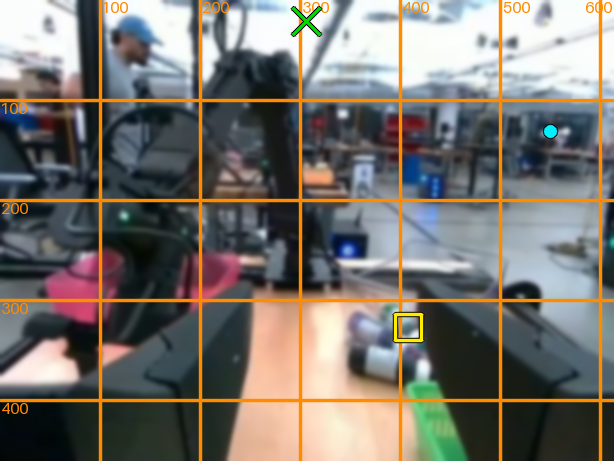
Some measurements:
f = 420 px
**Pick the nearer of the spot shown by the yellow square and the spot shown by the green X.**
spot shown by the yellow square

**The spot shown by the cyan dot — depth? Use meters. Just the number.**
5.54

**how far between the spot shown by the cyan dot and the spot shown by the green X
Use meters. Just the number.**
3.53

